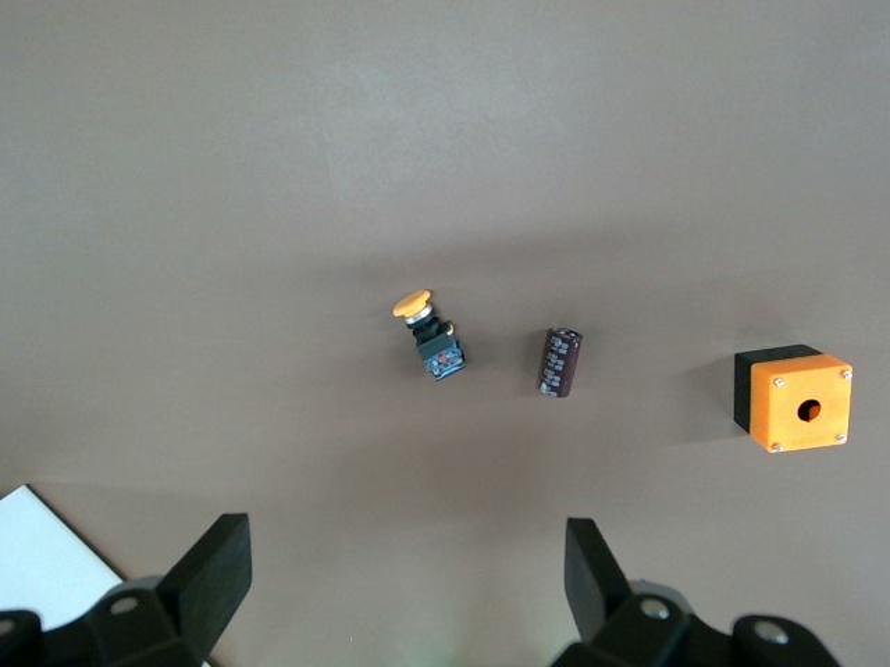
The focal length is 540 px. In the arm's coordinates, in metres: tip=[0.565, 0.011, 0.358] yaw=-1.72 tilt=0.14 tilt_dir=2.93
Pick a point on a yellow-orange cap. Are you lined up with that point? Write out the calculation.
Yellow-orange cap: pixel (415, 302)
Going straight down, the gripper lands at: (436, 301)
Gap right in the image ≈ -0.018 m
Gap up in the image ≈ 0.005 m
Image right, in the arm's axes = (cos(yaw), sin(yaw)) = (cos(-1.72), sin(-1.72)) = (-0.149, -0.989)
Image up, in the arm's axes = (-sin(yaw), cos(yaw)) = (0.989, -0.149)
Move = gap right × image right + gap up × image up = -0.018 × (-0.149, -0.989) + 0.005 × (0.989, -0.149) = (0.008, 0.017) m
New position = tip + move = (0.565, 0.011) + (0.008, 0.017) = (0.573, 0.028) m
Distance to move = √(0.008² + 0.017²) = 0.019 m
Lined up (within 0.02 m)? 0.019 < 0.02, so yes
